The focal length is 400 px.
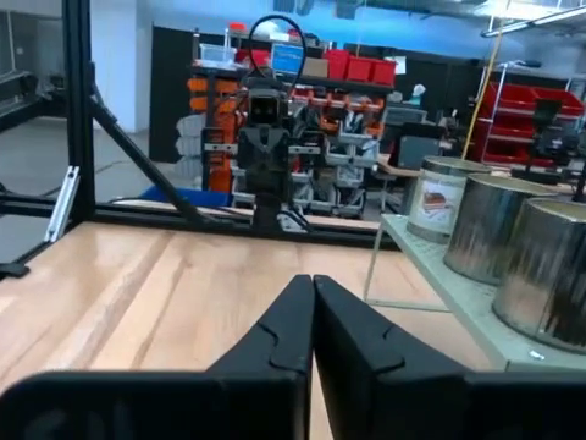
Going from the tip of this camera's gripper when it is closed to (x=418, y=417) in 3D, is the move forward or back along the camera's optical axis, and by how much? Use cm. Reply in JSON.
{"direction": "back", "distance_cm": 6.4}

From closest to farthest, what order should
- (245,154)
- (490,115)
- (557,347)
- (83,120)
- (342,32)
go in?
(557,347)
(245,154)
(83,120)
(490,115)
(342,32)

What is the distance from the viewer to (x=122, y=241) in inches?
26.78

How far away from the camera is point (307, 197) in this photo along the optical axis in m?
2.457

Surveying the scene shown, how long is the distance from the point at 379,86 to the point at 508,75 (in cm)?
257.0

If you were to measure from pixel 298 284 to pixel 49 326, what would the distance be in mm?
441

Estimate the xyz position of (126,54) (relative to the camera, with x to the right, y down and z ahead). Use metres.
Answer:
(-1.706, -1.689, 3.949)

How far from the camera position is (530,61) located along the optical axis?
4071 millimetres

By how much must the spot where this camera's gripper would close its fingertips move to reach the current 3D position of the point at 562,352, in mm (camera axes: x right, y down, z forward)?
(172, 68, 159)

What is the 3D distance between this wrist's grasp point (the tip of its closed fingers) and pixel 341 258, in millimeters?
628

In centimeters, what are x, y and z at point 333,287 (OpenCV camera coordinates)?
(1.0, 1.6, 9.7)

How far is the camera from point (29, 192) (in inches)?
31.73

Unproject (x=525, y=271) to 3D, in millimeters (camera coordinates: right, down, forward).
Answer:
(159, 36, 280)

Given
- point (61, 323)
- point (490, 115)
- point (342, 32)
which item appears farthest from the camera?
point (342, 32)

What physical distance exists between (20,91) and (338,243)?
72.8cm

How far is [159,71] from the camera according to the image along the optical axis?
3735 millimetres

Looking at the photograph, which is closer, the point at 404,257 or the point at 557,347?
the point at 557,347

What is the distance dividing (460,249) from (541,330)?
0.111 metres

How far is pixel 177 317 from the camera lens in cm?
48.1

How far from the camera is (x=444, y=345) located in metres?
0.500

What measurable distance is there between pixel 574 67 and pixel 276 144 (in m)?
4.654

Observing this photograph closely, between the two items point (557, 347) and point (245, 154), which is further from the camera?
point (245, 154)

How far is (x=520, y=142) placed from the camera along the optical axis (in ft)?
11.954

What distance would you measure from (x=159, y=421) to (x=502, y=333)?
0.967 ft

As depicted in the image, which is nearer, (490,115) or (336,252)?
(336,252)

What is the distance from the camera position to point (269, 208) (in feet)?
2.522

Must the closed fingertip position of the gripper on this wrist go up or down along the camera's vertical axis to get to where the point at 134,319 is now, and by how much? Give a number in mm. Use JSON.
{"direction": "down", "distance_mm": 100}
